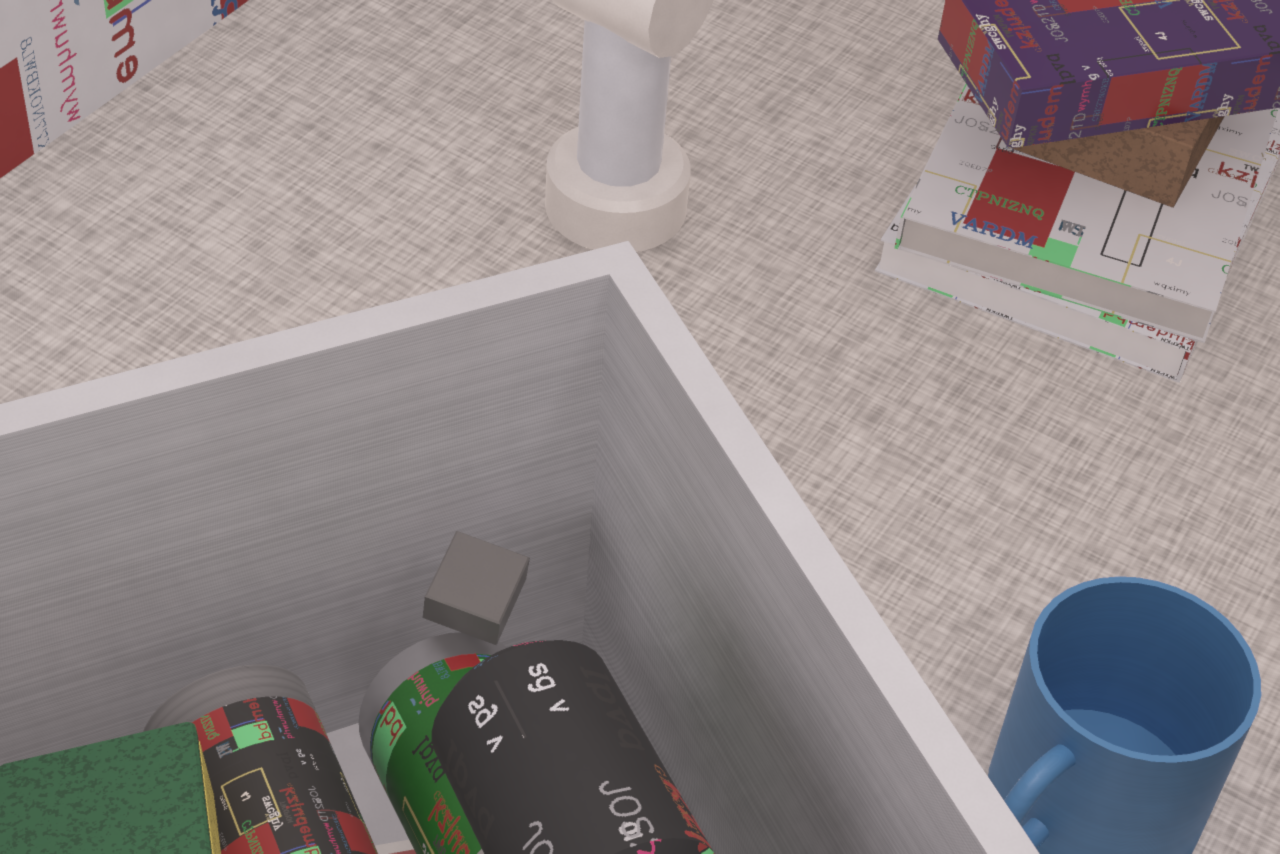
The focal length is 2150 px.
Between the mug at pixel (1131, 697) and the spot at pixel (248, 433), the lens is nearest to the spot at pixel (248, 433).
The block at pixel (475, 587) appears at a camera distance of 79 cm.
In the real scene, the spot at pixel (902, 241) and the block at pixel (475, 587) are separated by 38 cm, point to point.
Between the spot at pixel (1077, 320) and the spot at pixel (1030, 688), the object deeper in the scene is the spot at pixel (1077, 320).
